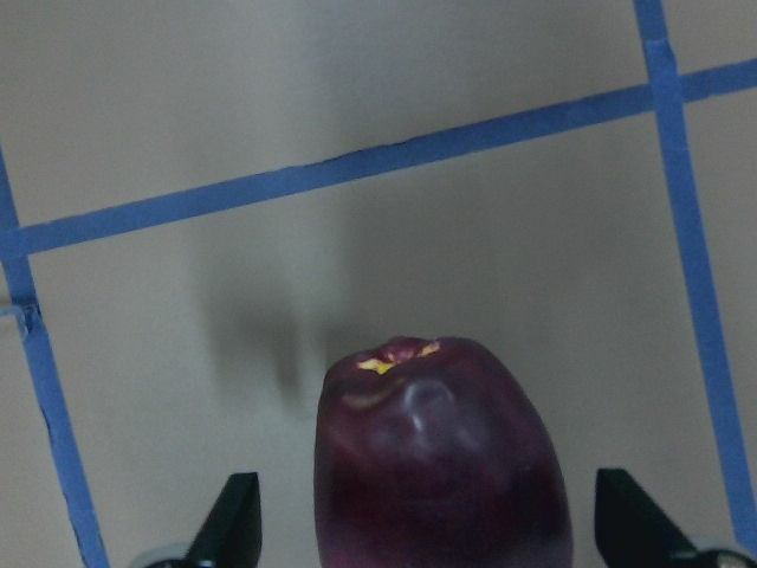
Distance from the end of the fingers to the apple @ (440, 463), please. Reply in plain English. Measured at the fingertips, my distance to the apple @ (440, 463) is 12 mm.
